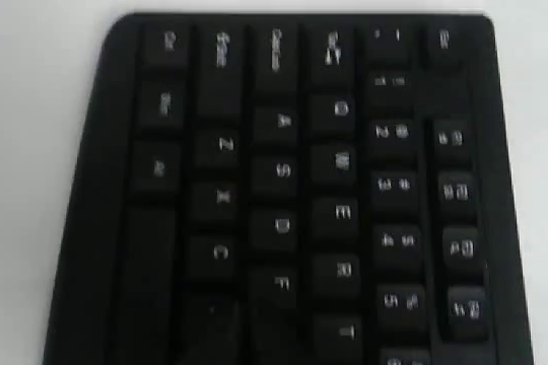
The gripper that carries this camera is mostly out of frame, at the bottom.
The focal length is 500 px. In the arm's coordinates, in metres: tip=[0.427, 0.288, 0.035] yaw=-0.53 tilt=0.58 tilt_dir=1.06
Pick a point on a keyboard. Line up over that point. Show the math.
Keyboard: at (307, 164)
Spot straight below the gripper: (242, 357)
Error right in the image ≈ 0.020 m
Error up in the image ≈ 0.061 m
Image right, in the arm's axes = (cos(yaw), sin(yaw)) = (cos(-0.53), sin(-0.53)) = (0.863, -0.506)
Image up, in the arm's axes = (-sin(yaw), cos(yaw)) = (0.506, 0.863)
Move = error right · image right + error up · image up = 0.020 · (0.863, -0.506) + 0.061 · (0.506, 0.863) = (0.048, 0.043) m
Goal = tip + move = (0.427, 0.288) + (0.048, 0.043) = (0.475, 0.331) m
Distance to move = √(0.048² + 0.043²) = 0.064 m
Lined up before moving (within 0.02 m)? 0.064 ≥ 0.02, so no
